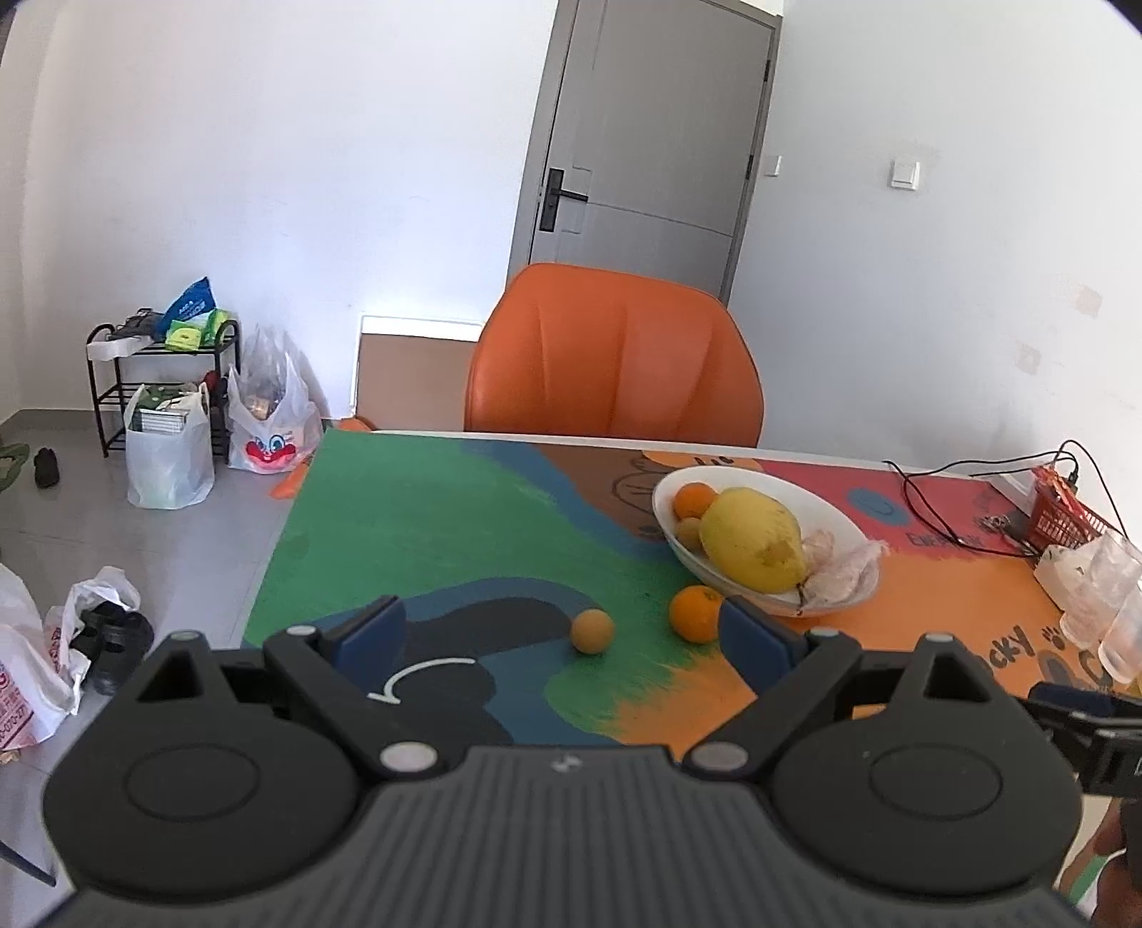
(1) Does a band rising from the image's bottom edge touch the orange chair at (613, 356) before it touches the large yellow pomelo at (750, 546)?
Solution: no
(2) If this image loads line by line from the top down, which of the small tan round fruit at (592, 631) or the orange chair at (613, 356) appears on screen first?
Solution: the orange chair
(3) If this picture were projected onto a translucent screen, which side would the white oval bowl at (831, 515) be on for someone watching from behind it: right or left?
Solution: left
